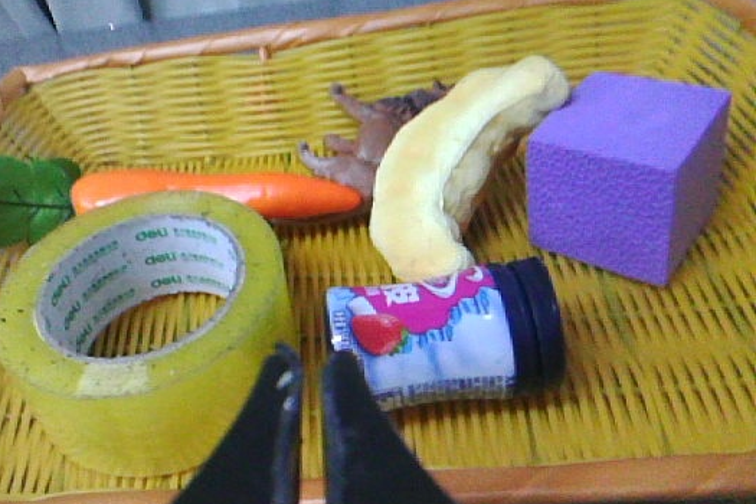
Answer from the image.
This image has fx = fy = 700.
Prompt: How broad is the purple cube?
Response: 8 cm

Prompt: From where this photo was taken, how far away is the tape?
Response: 32 cm

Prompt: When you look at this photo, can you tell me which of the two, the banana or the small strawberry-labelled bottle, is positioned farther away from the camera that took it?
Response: The banana

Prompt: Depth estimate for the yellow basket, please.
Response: 25 cm

